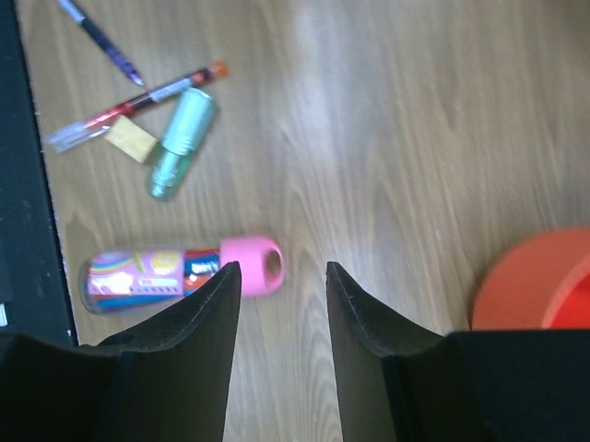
Q1. how much to nudge the hand left or right for the green highlighter
A1. Left by 3.2 inches.

Q2. Still short of the tan eraser after the jaws advance 4 inches straight ahead? Yes or no?
A2. Yes.

Q3. Tell me which way, left or right, the TCP should go for the purple pen near (115,55).
A3. Left.

